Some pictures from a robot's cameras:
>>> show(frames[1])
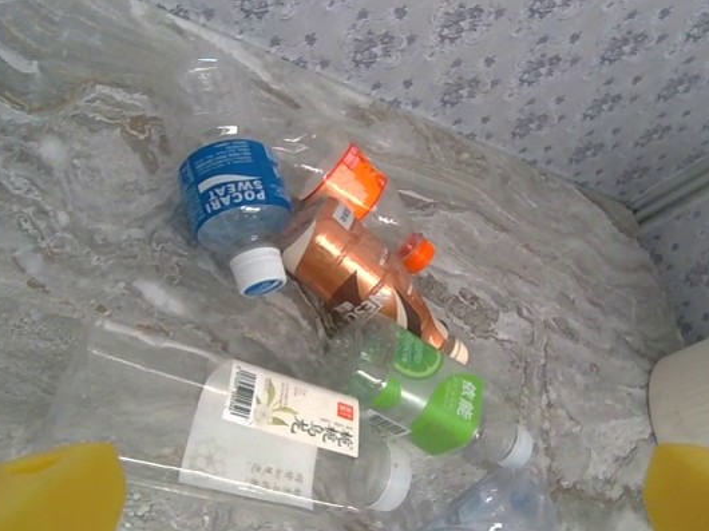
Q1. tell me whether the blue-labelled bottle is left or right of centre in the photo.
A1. left

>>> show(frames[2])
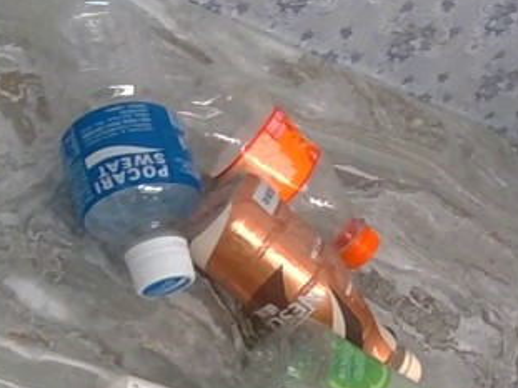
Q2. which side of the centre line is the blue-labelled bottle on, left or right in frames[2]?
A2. left

